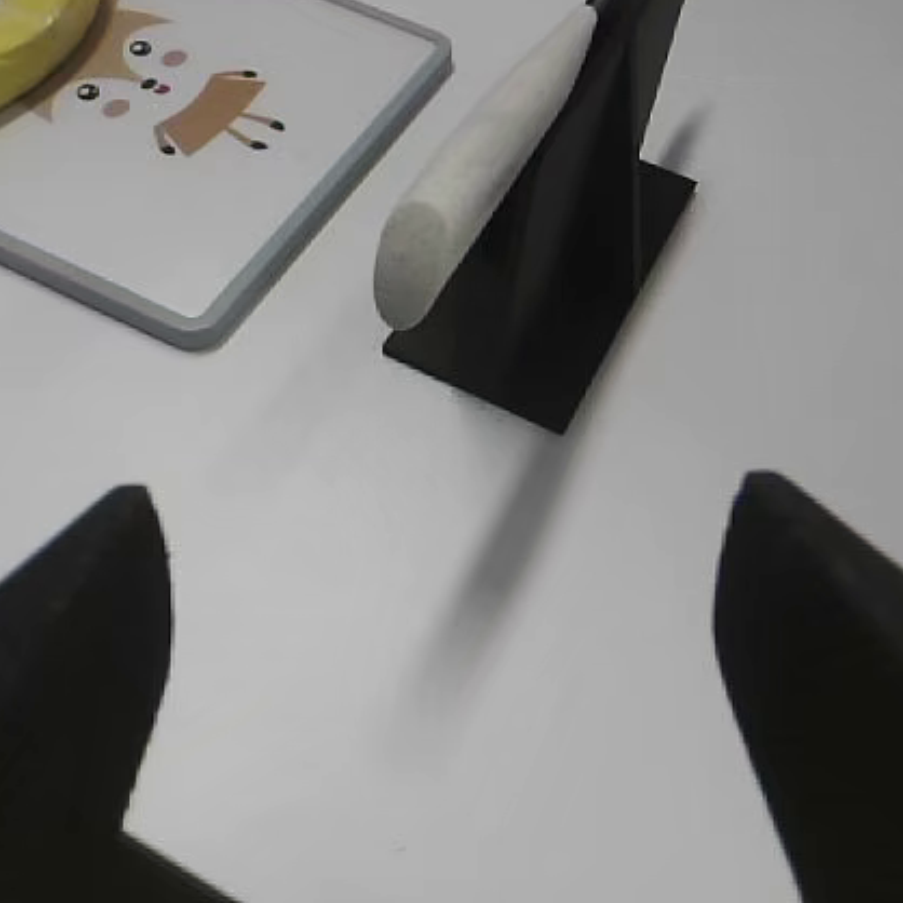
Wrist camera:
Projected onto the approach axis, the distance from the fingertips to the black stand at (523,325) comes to 0.259 metres.
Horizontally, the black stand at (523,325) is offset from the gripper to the right.
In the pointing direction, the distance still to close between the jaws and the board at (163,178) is 0.342 metres.
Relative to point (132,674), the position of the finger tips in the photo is higher.
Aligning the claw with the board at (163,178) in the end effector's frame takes 0.116 metres to the left and 0.049 metres down.
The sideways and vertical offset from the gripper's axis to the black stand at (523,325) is 0.031 metres to the right and 0.082 metres down.
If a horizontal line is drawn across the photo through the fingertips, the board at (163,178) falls above it.
